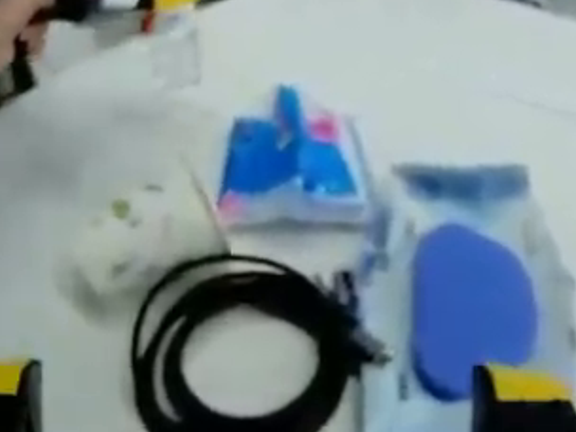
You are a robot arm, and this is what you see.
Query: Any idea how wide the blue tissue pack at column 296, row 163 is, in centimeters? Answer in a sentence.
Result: For the blue tissue pack at column 296, row 163, the width is 10.9 cm.
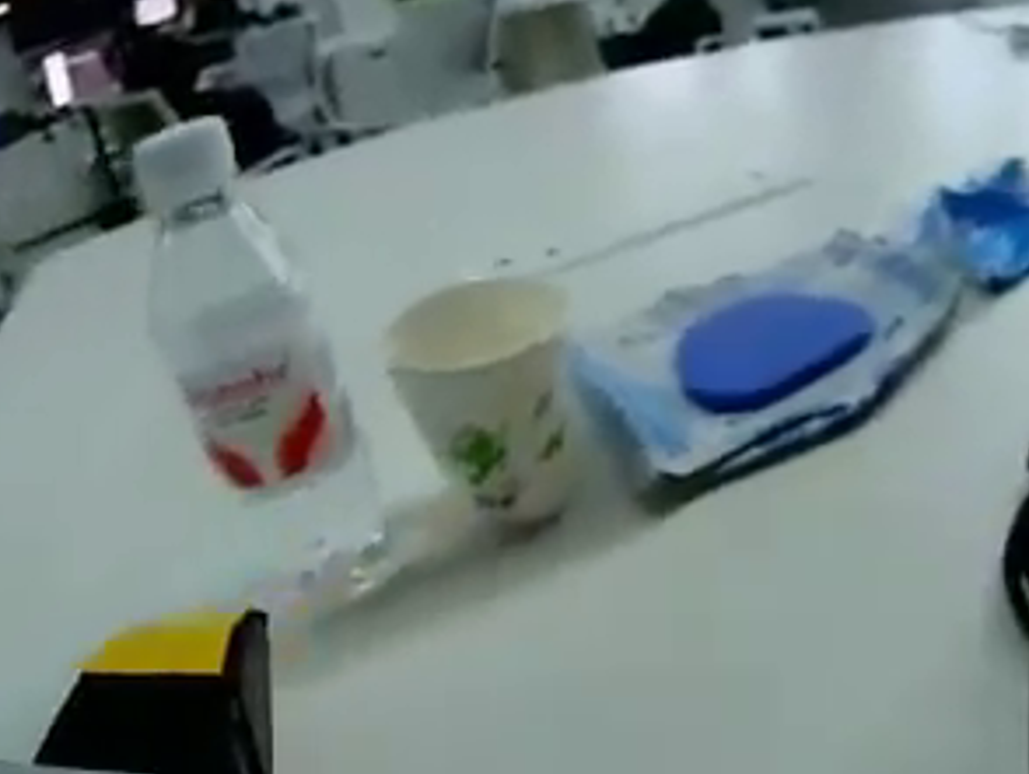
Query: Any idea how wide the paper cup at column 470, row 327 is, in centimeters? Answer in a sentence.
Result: For the paper cup at column 470, row 327, the width is 5.5 cm.
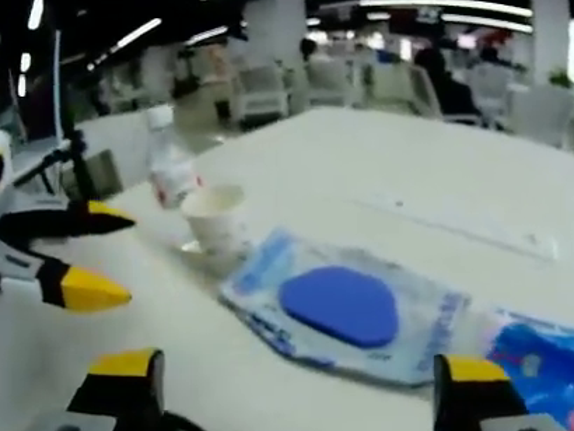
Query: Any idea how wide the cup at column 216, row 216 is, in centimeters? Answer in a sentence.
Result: For the cup at column 216, row 216, the width is 5.7 cm.
